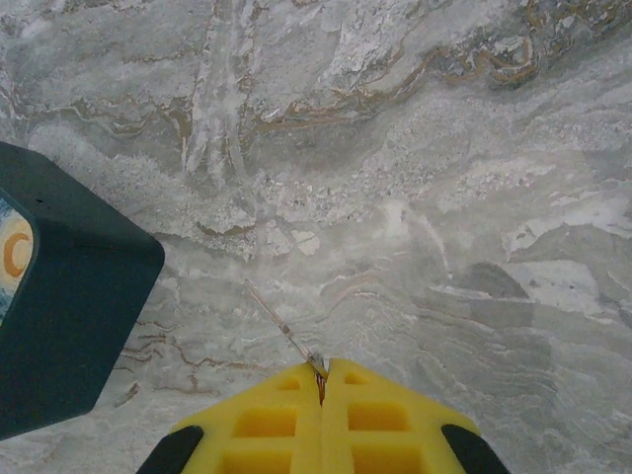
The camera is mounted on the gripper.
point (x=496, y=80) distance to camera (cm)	17.0
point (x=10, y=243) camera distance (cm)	17.2
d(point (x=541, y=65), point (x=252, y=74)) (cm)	14.9
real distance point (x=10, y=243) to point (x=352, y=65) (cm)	18.4
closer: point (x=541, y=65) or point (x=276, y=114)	point (x=541, y=65)
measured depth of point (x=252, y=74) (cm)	22.5
